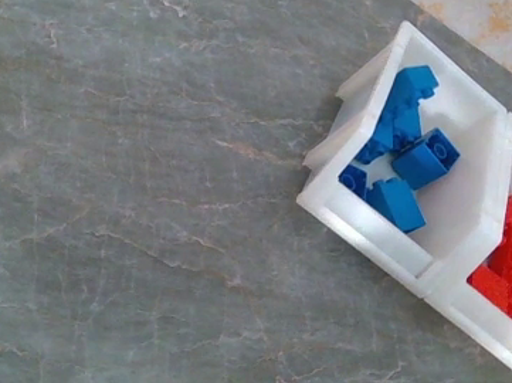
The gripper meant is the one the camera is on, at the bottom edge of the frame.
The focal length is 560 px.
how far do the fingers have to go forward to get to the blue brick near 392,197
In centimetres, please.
~30.2 centimetres
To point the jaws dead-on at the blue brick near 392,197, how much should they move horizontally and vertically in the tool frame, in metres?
0.110 metres right, 0.129 metres down
